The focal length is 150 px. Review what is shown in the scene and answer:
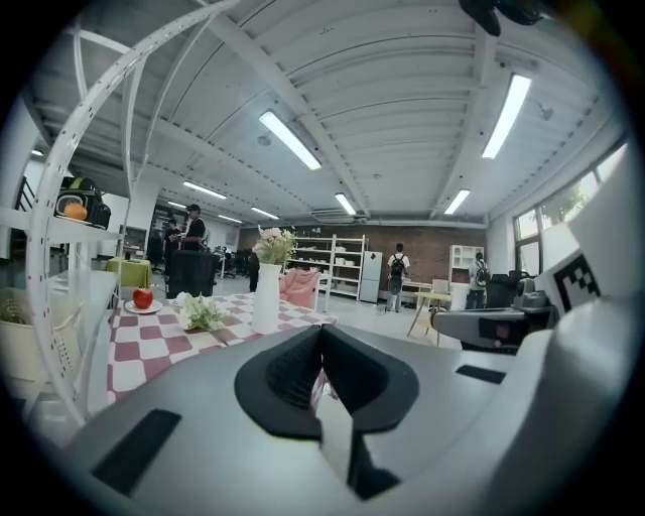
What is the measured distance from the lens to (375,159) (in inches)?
92.95

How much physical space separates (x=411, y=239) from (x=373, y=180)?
2559 mm

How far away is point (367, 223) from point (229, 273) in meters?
5.39

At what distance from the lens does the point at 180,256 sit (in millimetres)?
1137

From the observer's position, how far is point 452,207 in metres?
2.73

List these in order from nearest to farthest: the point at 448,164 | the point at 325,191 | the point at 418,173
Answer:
the point at 448,164
the point at 418,173
the point at 325,191

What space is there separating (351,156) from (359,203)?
1.61 meters

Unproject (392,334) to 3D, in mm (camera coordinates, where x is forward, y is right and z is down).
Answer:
(2258, 1234, 1401)

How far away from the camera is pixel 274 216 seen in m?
5.62

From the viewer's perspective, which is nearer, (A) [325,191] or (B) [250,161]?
(B) [250,161]

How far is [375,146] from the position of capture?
6.708ft

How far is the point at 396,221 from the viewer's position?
4.55 meters

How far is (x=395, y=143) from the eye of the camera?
6.155 feet

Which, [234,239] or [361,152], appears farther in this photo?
[234,239]

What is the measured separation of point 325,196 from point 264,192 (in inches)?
71.36

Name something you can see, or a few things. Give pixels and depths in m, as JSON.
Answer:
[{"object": "vase", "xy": [265, 297], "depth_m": 0.477}]

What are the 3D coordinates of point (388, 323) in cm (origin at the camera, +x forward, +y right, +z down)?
(278.1, 139.7, 145.3)

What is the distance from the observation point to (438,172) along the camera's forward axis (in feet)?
7.40
